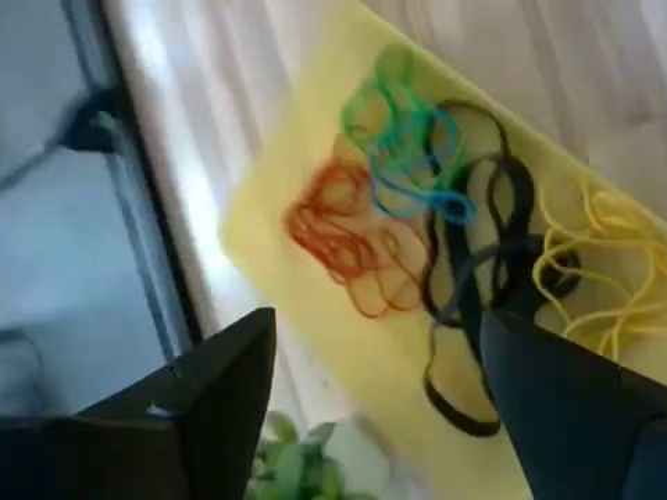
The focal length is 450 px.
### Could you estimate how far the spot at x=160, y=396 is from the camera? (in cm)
6.5 centimetres

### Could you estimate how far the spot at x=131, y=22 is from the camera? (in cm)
44.4 centimetres

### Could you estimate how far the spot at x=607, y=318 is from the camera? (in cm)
24.9 centimetres

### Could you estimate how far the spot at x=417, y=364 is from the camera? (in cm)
32.2 centimetres

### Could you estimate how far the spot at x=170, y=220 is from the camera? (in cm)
45.4 centimetres

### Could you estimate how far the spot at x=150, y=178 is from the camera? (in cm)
45.2 centimetres

